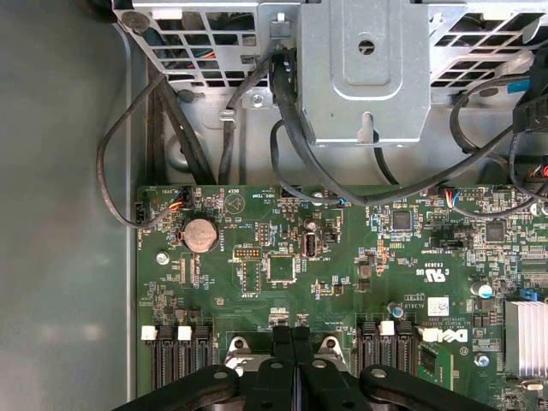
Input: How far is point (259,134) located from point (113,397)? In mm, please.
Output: Best guess: 175 millimeters.
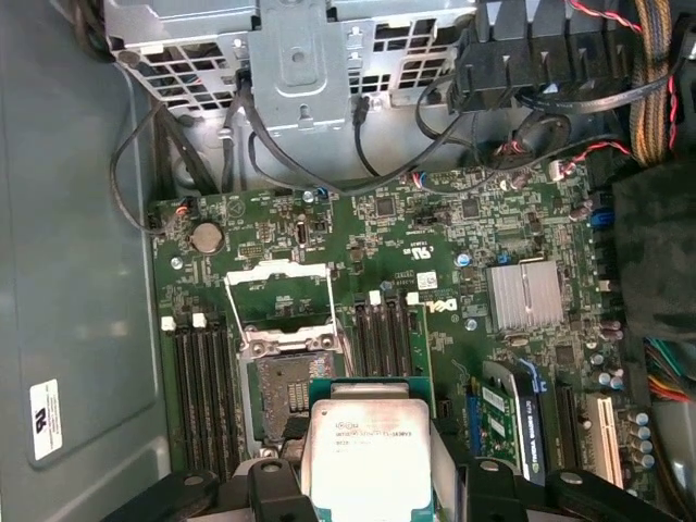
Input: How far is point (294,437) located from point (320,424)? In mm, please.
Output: Best guess: 15 millimeters.
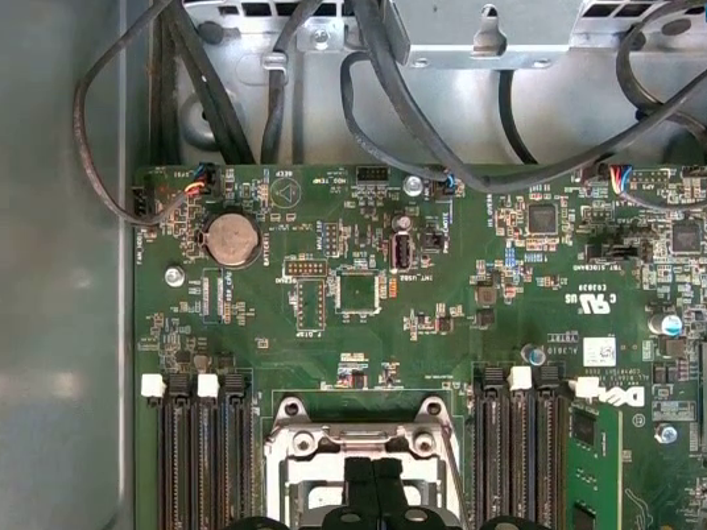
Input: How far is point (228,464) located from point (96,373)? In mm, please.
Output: Best guess: 61 millimeters.
